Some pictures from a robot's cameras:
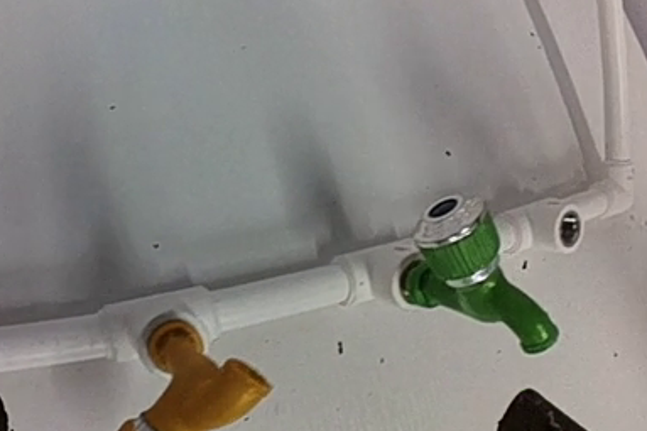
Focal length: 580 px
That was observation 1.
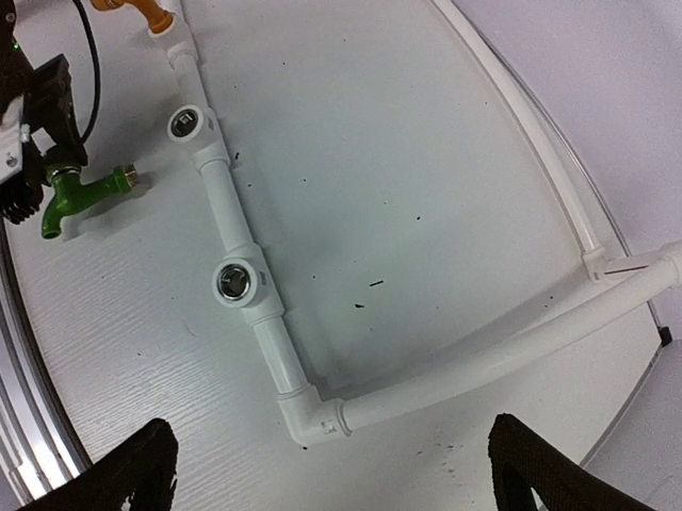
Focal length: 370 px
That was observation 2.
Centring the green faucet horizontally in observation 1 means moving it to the left.
